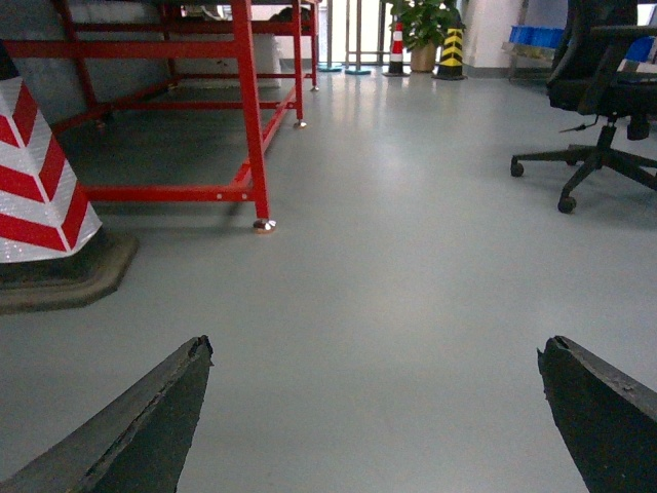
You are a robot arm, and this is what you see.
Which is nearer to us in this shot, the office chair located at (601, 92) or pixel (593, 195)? office chair located at (601, 92)
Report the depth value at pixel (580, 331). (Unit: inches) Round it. 38
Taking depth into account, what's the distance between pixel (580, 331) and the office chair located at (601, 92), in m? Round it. 0.87
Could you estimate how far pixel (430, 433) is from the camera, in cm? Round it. 74
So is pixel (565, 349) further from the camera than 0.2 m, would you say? nope
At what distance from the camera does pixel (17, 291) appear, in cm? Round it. 103
